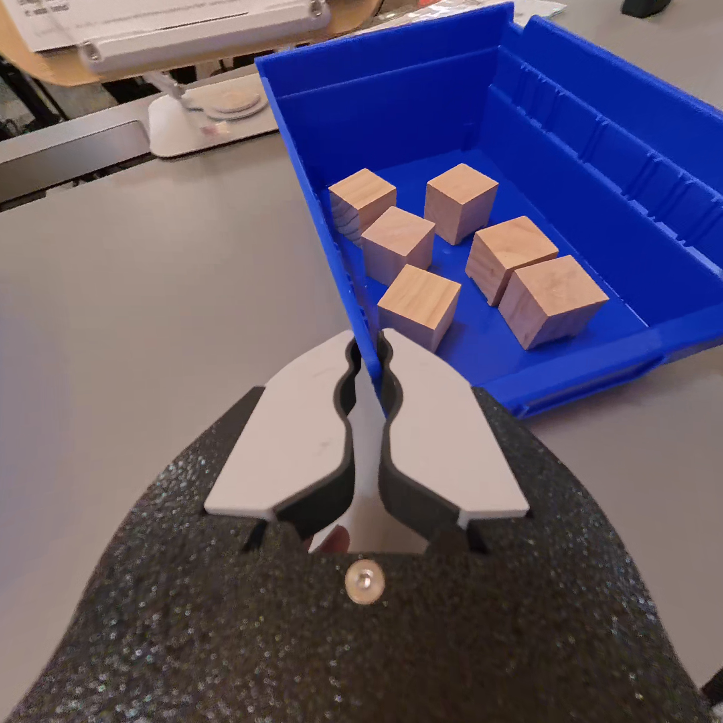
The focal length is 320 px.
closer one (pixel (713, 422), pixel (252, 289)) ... pixel (713, 422)
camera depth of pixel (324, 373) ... 10.0 centimetres
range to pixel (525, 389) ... 14.3 centimetres
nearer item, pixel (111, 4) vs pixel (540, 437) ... pixel (540, 437)
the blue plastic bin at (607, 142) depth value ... 21.2 centimetres
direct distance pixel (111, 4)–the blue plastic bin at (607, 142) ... 39.7 centimetres
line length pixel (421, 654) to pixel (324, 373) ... 7.0 centimetres
